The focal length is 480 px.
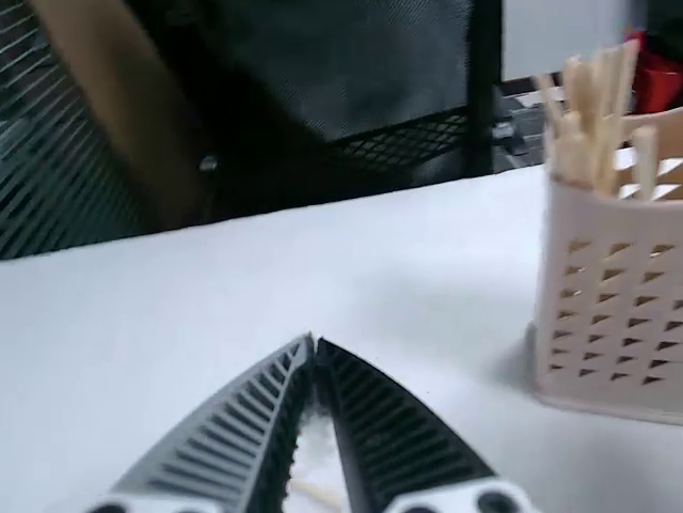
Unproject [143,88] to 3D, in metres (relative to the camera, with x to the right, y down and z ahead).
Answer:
(-0.460, -0.389, 1.119)

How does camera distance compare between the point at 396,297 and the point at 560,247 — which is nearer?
the point at 560,247

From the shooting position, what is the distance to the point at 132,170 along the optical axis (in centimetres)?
115.8

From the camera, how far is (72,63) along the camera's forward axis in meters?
0.99

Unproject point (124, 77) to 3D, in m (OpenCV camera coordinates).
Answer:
(-0.487, -0.400, 1.081)

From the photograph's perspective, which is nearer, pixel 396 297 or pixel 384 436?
pixel 384 436

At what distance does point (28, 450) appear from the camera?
1.129 ft

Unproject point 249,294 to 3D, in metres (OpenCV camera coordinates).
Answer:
(-0.084, 0.034, 0.432)

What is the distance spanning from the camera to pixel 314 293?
1.372 ft

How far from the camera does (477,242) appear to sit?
1.413 ft

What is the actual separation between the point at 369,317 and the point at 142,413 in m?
0.18

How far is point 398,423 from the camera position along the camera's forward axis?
3.87 inches

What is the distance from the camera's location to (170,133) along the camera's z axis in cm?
119.2

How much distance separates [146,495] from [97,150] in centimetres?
119.2

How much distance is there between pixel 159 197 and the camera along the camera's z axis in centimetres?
122.9

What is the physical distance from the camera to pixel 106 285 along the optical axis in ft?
1.58

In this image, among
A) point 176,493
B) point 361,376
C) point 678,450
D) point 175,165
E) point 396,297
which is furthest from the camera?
point 175,165

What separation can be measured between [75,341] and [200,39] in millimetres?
448

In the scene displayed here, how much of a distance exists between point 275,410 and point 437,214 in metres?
0.39

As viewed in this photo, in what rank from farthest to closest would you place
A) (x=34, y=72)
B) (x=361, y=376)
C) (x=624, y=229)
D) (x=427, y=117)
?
(x=34, y=72) > (x=427, y=117) > (x=624, y=229) > (x=361, y=376)

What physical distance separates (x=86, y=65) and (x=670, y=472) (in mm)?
1161

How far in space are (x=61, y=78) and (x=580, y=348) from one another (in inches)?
43.65

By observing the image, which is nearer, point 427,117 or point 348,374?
point 348,374
